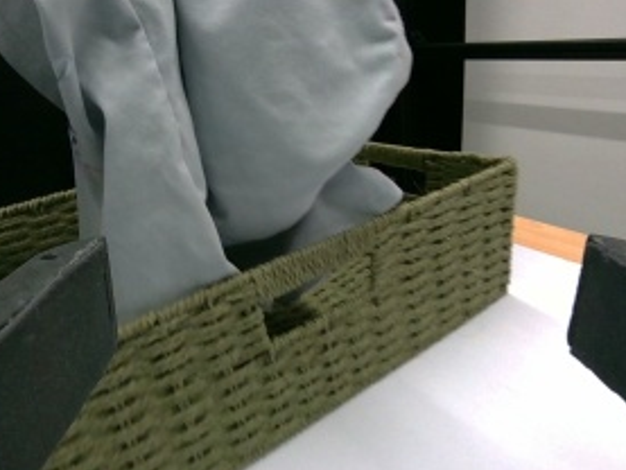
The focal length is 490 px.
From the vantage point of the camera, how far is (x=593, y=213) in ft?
4.864

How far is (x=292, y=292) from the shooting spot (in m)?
0.291

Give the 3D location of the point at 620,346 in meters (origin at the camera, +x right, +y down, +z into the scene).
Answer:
(0.054, 0.020, 0.088)

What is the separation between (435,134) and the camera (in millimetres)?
1494

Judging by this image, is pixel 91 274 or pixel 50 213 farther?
pixel 50 213

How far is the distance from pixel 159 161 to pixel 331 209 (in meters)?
0.114

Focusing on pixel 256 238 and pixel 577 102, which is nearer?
pixel 256 238

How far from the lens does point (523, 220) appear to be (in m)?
0.577

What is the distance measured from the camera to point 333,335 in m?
0.302

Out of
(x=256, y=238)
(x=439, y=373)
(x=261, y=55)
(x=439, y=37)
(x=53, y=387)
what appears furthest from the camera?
(x=439, y=37)

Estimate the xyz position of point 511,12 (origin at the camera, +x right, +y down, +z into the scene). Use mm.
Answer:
(593, -665, 1459)

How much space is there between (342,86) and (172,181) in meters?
0.103

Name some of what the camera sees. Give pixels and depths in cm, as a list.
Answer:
- counter (487, 403): 31.5 cm
- cloth (206, 98): 24.7 cm
- basket (331, 301): 29.5 cm

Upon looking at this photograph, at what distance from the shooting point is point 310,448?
299mm

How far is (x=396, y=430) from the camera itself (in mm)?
303

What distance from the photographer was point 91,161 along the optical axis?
23.0cm

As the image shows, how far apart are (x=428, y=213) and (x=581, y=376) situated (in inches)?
5.76

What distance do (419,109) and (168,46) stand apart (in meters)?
1.329
